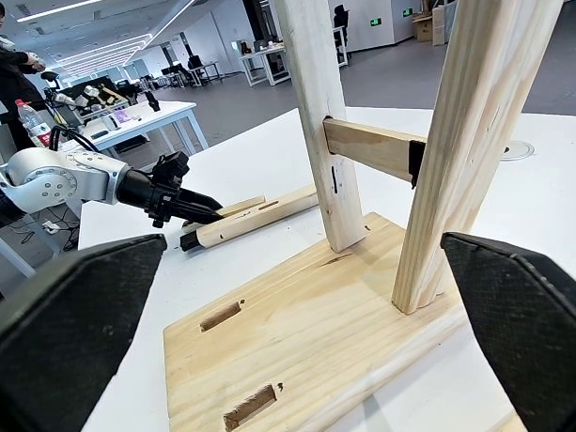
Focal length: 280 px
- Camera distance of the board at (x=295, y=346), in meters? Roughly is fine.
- The camera is 0.21 m from the board at (x=295, y=346).
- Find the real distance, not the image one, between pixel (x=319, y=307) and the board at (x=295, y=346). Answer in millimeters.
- It comes to 37 mm.
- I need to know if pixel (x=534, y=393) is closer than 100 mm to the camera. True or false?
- True.
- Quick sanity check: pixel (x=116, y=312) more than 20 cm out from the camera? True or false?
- False.
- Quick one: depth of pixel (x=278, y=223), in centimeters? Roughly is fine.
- The depth is 40 cm.
